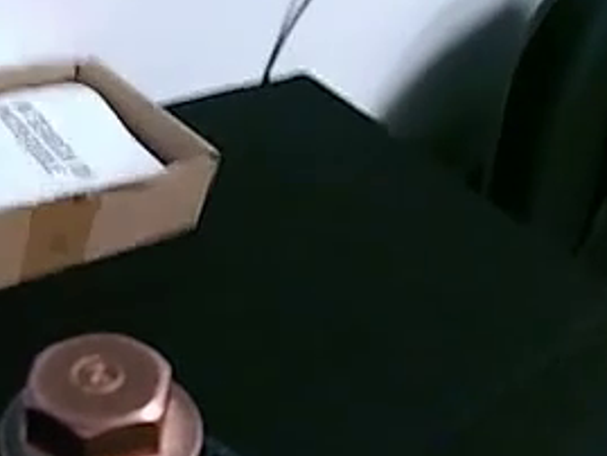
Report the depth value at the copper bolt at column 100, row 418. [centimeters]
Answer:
10.6 centimeters.
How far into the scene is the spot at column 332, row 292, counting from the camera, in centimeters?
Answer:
58.1 centimeters.
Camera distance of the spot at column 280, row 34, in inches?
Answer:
29.7 inches.
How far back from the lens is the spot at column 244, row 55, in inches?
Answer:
28.6 inches.
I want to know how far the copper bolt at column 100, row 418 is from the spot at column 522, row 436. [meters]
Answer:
0.456 meters.
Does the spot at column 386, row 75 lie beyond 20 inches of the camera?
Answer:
Yes.
